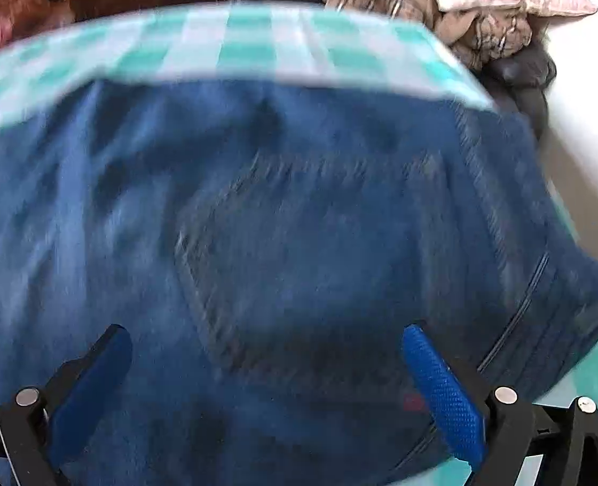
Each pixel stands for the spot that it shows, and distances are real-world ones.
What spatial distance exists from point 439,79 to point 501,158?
0.17m

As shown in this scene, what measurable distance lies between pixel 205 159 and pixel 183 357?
4.17 inches

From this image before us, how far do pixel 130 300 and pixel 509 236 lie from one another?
199mm

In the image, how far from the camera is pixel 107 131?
0.18 metres

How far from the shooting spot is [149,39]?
0.31 m

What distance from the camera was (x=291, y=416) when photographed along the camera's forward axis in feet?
0.37

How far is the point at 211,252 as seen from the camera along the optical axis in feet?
0.48

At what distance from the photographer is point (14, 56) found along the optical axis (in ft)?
0.99

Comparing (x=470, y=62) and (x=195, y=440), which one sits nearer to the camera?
(x=195, y=440)

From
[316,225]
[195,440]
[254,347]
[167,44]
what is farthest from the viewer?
[167,44]

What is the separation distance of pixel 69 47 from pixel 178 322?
42.7cm

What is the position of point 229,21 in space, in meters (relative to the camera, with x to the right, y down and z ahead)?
(-0.083, -0.283, 0.344)

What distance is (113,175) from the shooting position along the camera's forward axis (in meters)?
0.16

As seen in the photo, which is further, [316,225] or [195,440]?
[316,225]

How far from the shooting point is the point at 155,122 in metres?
0.19

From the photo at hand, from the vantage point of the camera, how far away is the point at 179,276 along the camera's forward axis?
0.454 ft

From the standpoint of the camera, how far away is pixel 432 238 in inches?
6.16

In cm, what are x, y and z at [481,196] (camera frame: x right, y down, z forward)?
(10.8, -2.6, 17.0)

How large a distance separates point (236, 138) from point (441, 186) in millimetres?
121

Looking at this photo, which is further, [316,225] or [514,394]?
[316,225]

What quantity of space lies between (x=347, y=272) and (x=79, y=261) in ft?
0.43

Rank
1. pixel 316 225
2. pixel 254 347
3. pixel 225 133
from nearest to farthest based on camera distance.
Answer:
pixel 254 347, pixel 316 225, pixel 225 133

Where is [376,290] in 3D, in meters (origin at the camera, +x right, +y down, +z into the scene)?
(0.034, 0.021, 0.141)
